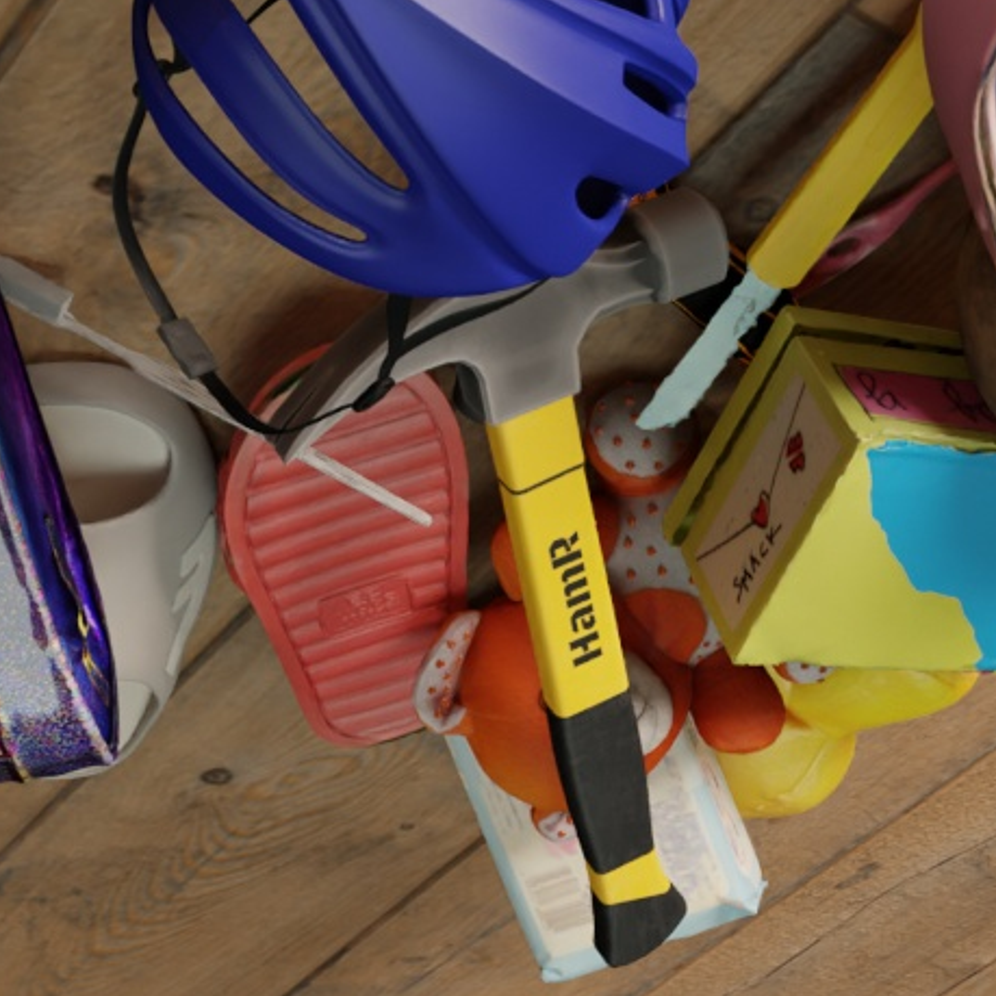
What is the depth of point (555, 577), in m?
0.720
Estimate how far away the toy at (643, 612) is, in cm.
83.5
